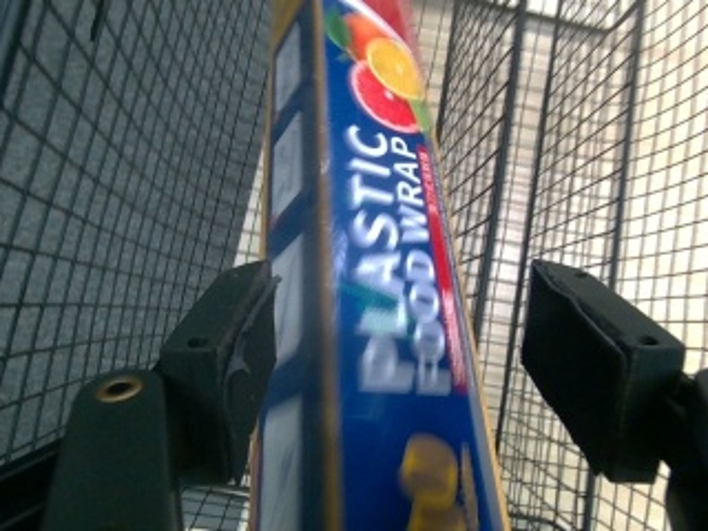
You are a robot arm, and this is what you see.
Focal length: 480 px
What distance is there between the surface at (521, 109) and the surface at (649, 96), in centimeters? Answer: 10.2
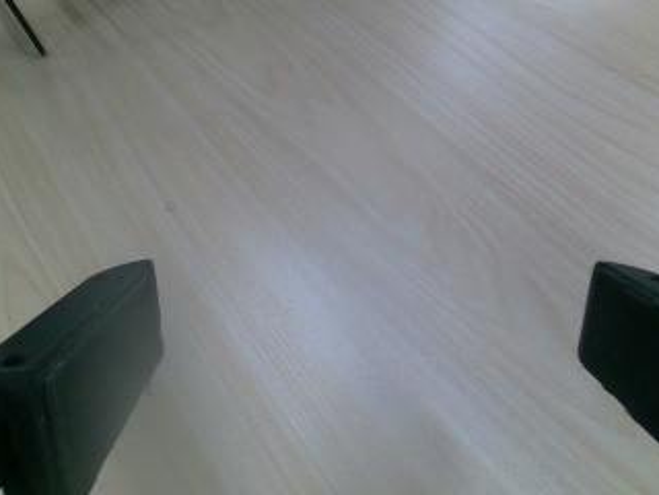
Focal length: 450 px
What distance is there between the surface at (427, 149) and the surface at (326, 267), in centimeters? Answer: 8.8
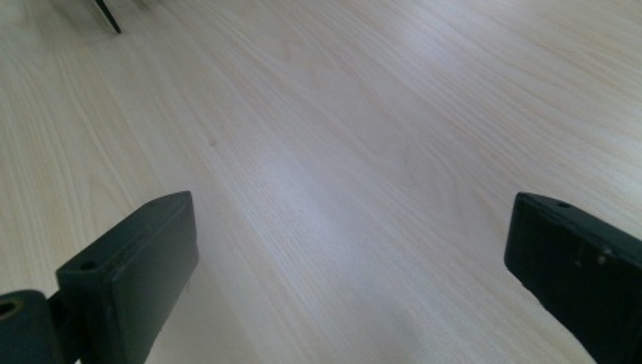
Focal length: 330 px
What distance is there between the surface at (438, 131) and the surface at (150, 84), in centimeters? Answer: 22.4
